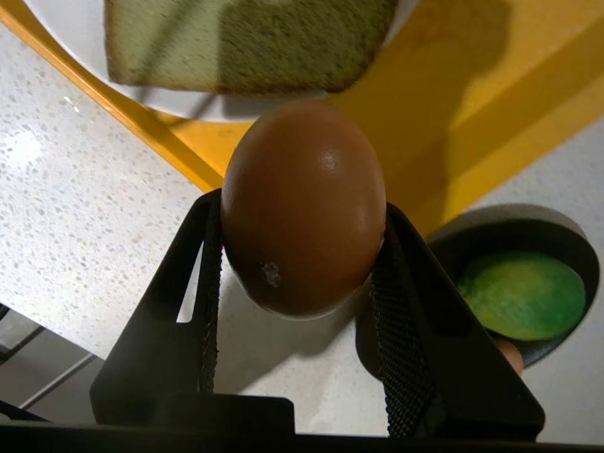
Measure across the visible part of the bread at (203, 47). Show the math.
True size ≈ 13.0 cm
Edge pixels: (106, 47), (379, 47)
Size in the image = 379 - 106 = 273 px
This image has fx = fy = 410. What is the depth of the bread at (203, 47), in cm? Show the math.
Depth = focal length × true size / size in the image = 410 × 13.0 / 273 = 19.5 cm
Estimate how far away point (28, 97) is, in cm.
22.8
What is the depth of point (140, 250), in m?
0.295
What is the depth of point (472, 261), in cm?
30.2
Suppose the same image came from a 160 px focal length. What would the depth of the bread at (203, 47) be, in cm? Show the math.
Depth = focal length × true size / size in the image = 160 × 13.0 / 273 = 7.6 cm
